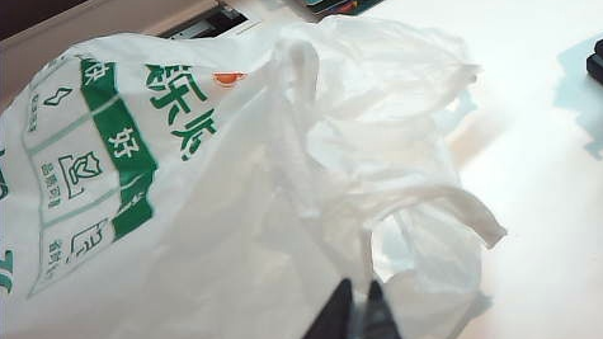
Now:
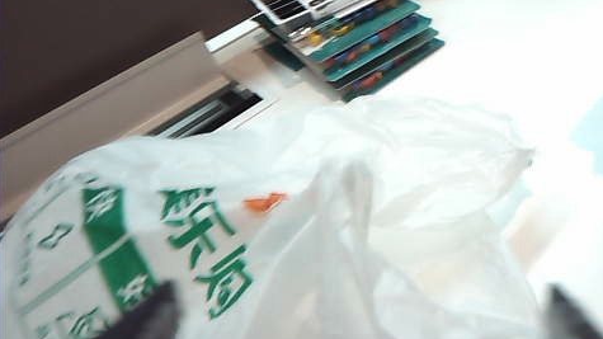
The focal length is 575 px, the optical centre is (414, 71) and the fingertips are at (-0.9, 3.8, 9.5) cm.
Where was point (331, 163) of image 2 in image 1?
[283, 41]
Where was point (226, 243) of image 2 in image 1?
[199, 106]
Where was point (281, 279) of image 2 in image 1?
[238, 130]
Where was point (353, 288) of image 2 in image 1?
[292, 131]
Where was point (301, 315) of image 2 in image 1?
[254, 159]
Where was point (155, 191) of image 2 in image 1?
[142, 64]
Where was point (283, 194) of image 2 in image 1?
[247, 74]
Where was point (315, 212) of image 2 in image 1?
[267, 82]
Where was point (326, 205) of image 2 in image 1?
[275, 72]
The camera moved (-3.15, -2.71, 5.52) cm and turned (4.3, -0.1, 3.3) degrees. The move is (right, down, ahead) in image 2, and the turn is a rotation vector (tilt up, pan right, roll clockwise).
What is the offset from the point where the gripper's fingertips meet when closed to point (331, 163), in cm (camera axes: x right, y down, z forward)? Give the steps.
In image 1: (283, 41)
Lens distortion: small
Corrected for the turn = (283, 41) rotated by (-4.3, 0.1, -3.3) degrees = (284, 92)
Parallax in y = 92 − 163 = -71 px
Pixels from centre = 92 − 71 = 21 px
Depth = (focal length × move down − pixels from centre × move ahead) / parallax = (575 × (-2.71) − 21 × 5.52) / (-71) = (-1558.25 − 115.92) / (-71) = -1674.17 / (-71) = 23.6 cm
Right of the camera = (x − centre x) × depth / focal length = (331 − 414) × 23.6 / 575 = -3.4 cm
Down from the camera = (y − centre y) × depth / focal length = (163 − 71) × 23.6 / 575 = 3.8 cm
Offset = (right, down, depth) − fingertips = (-3.4, 3.8, 23.6) − (-0.9, 3.8, 9.5) = (-2.5, 0.0, 14.1) cm
If I closed now, would that point be between the fingertips? no
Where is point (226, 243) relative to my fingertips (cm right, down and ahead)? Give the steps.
In image 1: (199, 106)
Lens distortion: small
Corrected for the turn = (199, 106) rotated by (-4.3, 0.1, -3.3) degrees = (202, 162)
Parallax in y = 162 − 243 = -81 px
Pixels from centre = 162 − 71 = 91 px
Depth = (focal length × move down − pixels from centre × move ahead) / parallax = (575 × (-2.71) − 91 × 5.52) / (-81) = (-1558.25 − 502.32) / (-81) = -2060.57 / (-81) = 25.4 cm
Right of the camera = (x − centre x) × depth / focal length = (226 − 414) × 25.4 / 575 = -8.3 cm
Down from the camera = (y − centre y) × depth / focal length = (243 − 71) × 25.4 / 575 = 7.6 cm
Offset = (right, down, depth) − fingertips = (-8.3, 7.6, 25.4) − (-0.9, 3.8, 9.5) = (-7.4, 3.8, 15.9) cm
If I closed now, would that point be between the fingertips? no
